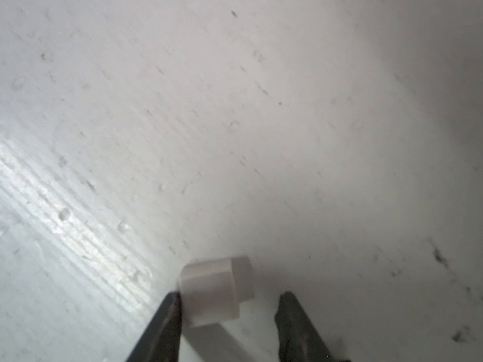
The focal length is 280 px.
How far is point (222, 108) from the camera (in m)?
0.090
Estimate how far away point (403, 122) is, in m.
0.091
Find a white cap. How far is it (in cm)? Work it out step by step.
Position in the image: (213, 292)
Opposite edges: (181, 297), (254, 283)
Apparent span = sqrt((254 - 181)^2 + (297 - 283)^2) = 74 px
Real span ≈ 2.5 cm
Distance = focal length * real span / apparent span = 280 * 2.5 / 74 = 9.5 cm
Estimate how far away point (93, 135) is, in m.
0.090
